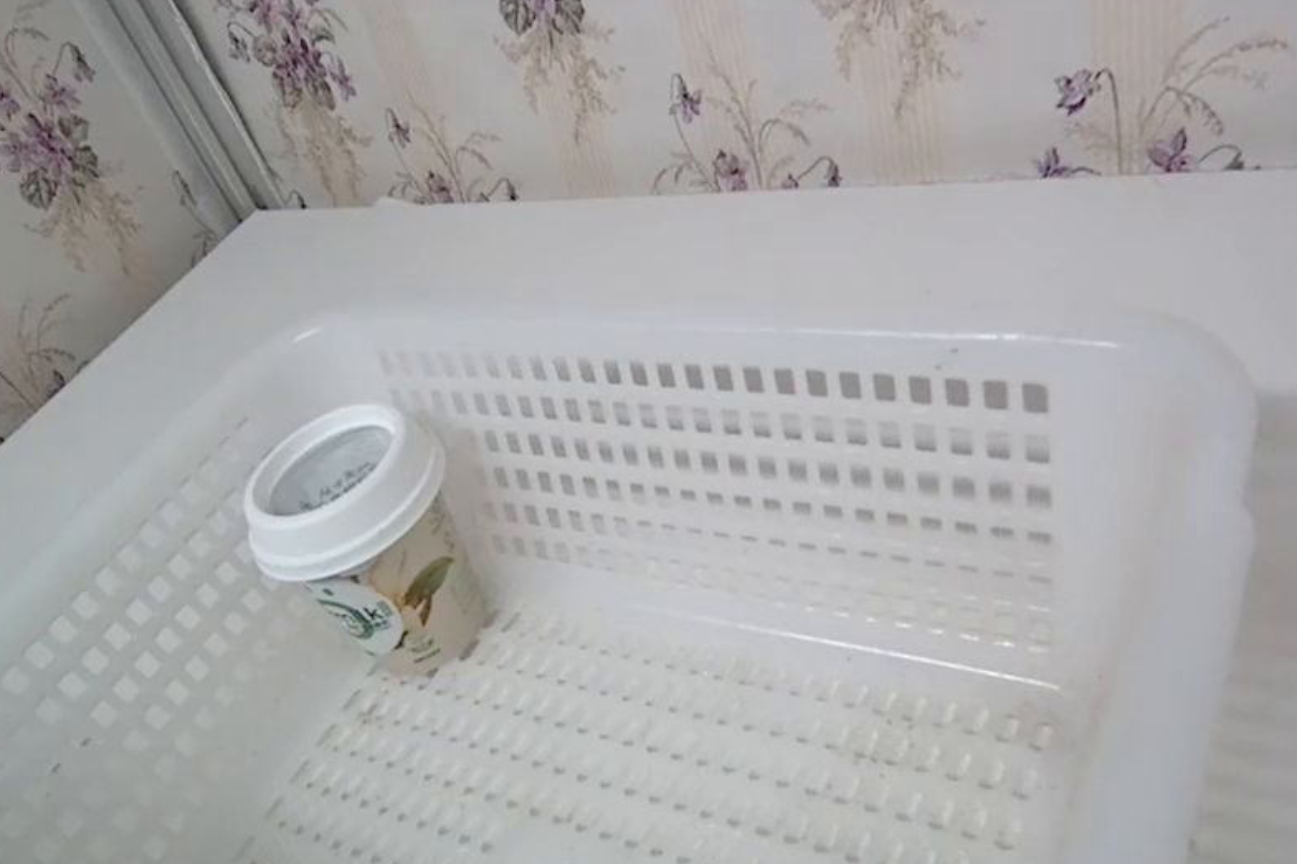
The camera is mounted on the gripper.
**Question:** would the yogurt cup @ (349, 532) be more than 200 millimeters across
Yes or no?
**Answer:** no

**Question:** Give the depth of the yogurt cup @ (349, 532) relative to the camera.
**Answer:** Approximately 0.375 meters.

